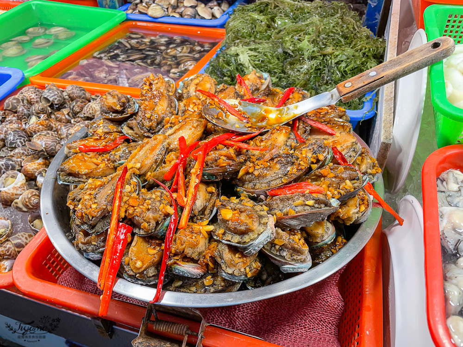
Q: Check which of the serving spoon seen at <334, 95> and the metal tray of abalone seen at <184, 299> is farther from the camera.
A: the serving spoon
Q: The length of the serving spoon seen at <334, 95> is what?
A: ~28.8 centimeters
